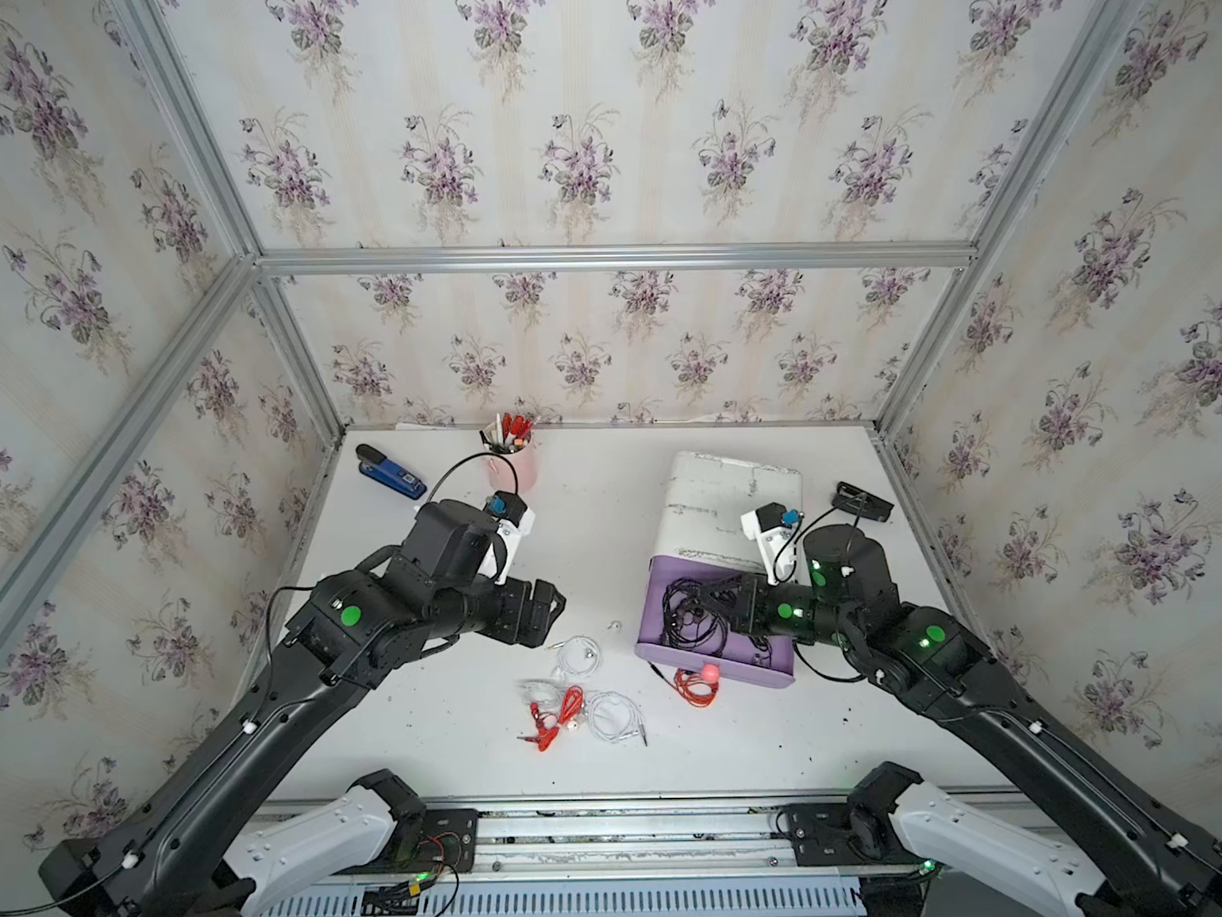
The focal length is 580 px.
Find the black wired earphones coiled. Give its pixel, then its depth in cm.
(761, 643), 76.7 cm
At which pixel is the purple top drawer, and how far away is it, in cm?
(676, 626), 77.0 cm
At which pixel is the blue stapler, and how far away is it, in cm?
(374, 465), 111.5 cm
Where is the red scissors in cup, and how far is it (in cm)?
(517, 426), 106.2 cm
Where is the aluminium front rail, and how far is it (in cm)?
(524, 836), 76.2 cm
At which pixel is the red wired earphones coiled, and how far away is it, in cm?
(700, 688), 88.1 cm
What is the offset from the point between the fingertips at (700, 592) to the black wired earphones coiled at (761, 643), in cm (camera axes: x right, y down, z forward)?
9.0, 7.7, 5.0
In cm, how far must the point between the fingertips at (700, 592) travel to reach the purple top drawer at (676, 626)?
7.9
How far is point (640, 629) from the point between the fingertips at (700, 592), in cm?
9.6
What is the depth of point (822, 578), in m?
0.554
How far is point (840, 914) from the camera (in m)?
0.709
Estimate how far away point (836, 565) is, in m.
0.538
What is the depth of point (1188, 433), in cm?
66.4
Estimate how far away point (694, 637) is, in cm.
71.6
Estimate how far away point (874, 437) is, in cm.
124.7
